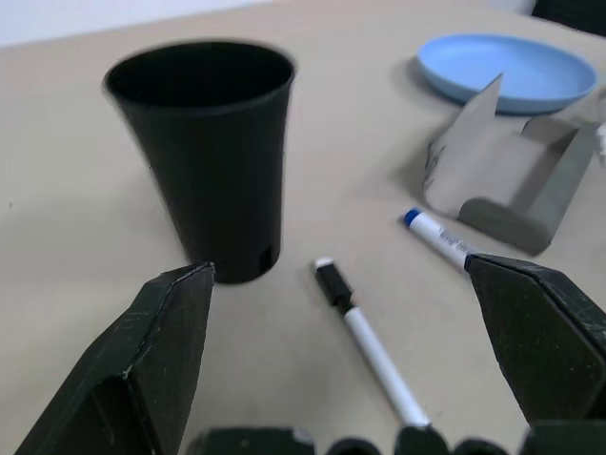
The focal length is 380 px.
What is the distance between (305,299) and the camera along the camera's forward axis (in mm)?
193

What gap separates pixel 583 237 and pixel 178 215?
0.244m

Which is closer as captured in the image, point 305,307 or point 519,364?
point 519,364

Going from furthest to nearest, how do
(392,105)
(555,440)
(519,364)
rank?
(392,105), (519,364), (555,440)

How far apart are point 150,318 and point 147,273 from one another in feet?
0.478

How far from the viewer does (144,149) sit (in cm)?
14.4

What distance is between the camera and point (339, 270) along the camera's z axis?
0.680 ft

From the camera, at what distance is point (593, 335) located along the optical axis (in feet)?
0.201

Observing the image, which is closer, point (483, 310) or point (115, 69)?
point (483, 310)

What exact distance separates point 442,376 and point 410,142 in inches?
7.53

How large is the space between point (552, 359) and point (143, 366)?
0.073 meters

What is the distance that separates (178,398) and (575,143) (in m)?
0.305

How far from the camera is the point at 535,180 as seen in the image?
26.5 cm

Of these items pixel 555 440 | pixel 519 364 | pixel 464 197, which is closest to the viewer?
pixel 555 440

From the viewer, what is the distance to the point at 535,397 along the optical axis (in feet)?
0.245

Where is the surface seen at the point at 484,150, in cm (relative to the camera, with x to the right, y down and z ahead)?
(14.1, -6.0, 29.1)

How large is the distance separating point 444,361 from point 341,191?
0.126m

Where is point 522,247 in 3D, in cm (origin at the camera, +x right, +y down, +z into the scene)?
(12.8, 1.2, 21.8)

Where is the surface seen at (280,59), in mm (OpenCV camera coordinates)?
(-10, -72, 162)

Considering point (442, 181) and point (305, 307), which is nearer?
point (305, 307)

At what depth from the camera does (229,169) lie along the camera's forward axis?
0.480ft

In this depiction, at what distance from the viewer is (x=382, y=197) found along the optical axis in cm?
25.1

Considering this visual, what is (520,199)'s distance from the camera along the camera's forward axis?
0.250 metres
